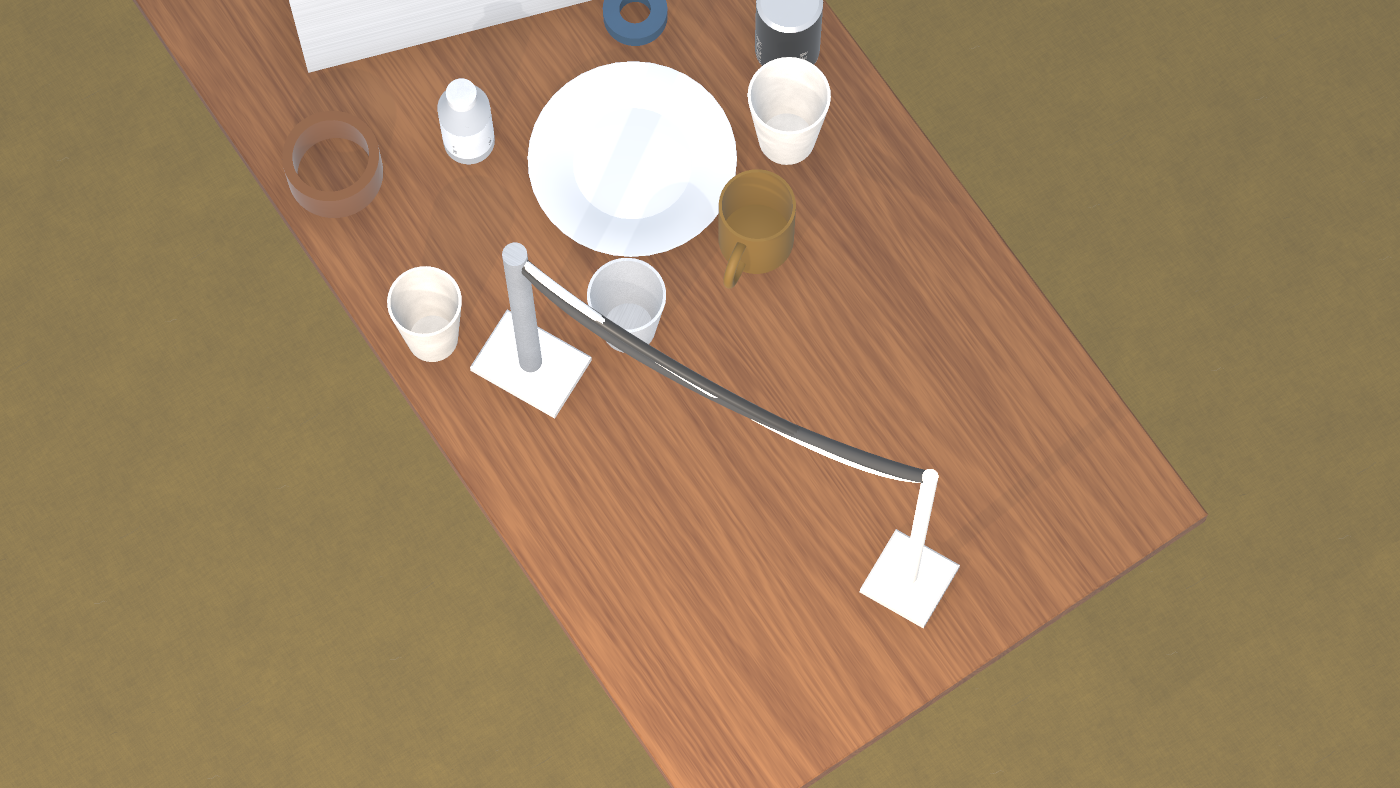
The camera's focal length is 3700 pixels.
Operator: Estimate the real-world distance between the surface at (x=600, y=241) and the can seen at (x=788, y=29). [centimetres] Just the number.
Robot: 28
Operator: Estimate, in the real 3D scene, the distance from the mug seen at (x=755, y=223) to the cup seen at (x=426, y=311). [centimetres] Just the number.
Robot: 34
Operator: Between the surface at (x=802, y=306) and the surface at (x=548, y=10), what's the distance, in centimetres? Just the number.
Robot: 41
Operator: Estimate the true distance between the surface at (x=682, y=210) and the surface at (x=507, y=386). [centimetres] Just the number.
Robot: 25
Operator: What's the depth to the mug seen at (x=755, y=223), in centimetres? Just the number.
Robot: 369
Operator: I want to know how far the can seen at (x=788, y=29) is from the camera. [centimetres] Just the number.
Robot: 363
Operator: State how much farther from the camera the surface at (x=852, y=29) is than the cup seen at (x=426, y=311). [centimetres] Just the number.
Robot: 107
